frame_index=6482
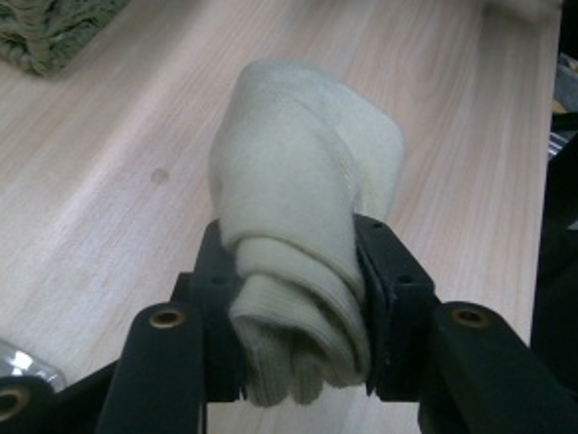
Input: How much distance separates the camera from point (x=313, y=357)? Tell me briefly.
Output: The camera sees point (x=313, y=357) at a depth of 7.8 cm.
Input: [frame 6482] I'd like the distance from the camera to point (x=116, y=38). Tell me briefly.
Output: Point (x=116, y=38) lies at roughly 16.1 cm from the camera.
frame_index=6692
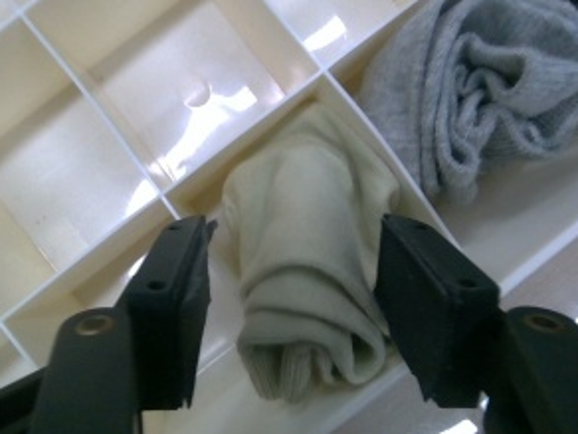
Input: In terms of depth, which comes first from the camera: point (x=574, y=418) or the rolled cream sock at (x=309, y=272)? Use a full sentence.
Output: Between point (x=574, y=418) and the rolled cream sock at (x=309, y=272), the lens is nearest to point (x=574, y=418).
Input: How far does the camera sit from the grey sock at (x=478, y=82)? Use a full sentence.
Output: The camera is separated from the grey sock at (x=478, y=82) by 11.4 cm.
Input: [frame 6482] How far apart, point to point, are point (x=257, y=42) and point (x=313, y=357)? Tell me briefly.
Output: The distance from point (x=257, y=42) to point (x=313, y=357) is 14.8 cm.
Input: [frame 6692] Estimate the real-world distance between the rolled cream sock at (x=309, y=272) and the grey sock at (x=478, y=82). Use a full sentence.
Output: The rolled cream sock at (x=309, y=272) and the grey sock at (x=478, y=82) are 6.9 cm apart.
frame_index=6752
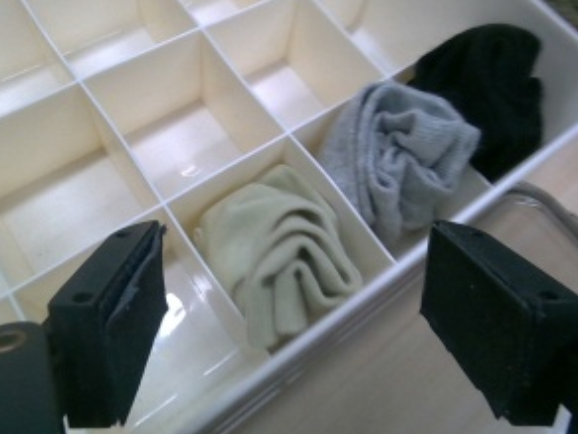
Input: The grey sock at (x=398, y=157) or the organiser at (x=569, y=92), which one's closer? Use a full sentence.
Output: The organiser at (x=569, y=92) and the grey sock at (x=398, y=157) differ in depth, and the closer of them is the grey sock.
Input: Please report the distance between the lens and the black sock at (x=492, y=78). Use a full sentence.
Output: The estimated depth of the black sock at (x=492, y=78) from the camera is 17.6 cm.
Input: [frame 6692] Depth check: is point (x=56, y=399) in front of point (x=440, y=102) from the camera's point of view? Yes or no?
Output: Yes.
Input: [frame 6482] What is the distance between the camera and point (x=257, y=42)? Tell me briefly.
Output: Along the camera's viewing axis, point (x=257, y=42) is 18.5 cm out.
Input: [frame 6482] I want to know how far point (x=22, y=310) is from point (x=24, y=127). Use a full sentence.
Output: Point (x=24, y=127) lies at a distance from point (x=22, y=310) of about 6.1 cm.
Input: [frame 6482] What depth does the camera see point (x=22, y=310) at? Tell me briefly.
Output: The camera sees point (x=22, y=310) at a depth of 11.3 cm.
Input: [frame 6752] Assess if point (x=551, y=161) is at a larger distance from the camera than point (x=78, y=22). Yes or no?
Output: Yes.
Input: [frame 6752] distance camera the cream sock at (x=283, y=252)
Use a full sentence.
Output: The distance from the camera to the cream sock at (x=283, y=252) is 13.1 cm.
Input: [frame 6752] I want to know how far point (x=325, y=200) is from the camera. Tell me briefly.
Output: The range from the camera to point (x=325, y=200) is 17.2 cm.
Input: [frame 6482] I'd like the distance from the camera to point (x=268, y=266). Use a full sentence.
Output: Seen from the camera, point (x=268, y=266) lies at a depth of 7.4 cm.
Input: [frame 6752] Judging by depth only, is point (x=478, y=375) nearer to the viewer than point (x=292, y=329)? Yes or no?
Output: Yes.
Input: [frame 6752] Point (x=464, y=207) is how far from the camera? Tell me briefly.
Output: Point (x=464, y=207) has a depth from the camera of 18.6 cm.
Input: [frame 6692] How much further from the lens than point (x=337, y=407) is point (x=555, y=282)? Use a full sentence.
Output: Taking point (x=337, y=407) as the reference, point (x=555, y=282) is farther away by 8.4 cm.
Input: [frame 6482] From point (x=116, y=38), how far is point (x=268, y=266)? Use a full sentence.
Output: The direct distance between point (x=116, y=38) and point (x=268, y=266) works out to 13.3 cm.
